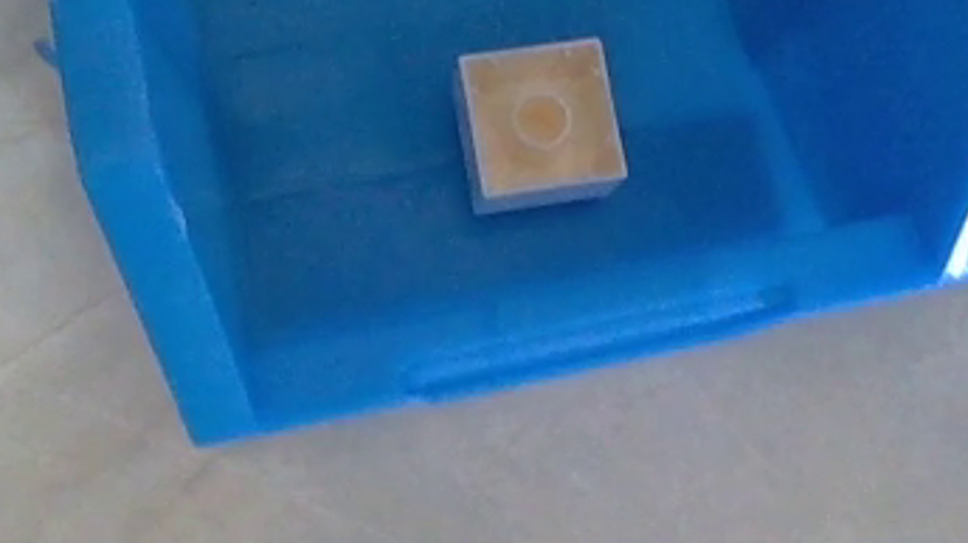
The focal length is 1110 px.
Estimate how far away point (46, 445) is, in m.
0.245
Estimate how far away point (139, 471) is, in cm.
24.5
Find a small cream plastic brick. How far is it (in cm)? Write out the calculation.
Pixel: (538, 113)
Endpoints: (462, 137), (615, 114)
Size in pixels = √((615 - 462)² + (137 - 114)²) = 155 px
Physical size ≈ 3.3 cm
Depth = focal length × physical size / size in pixels = 1110 × 3.3 / 155 = 23.6 cm
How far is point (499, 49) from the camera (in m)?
0.264
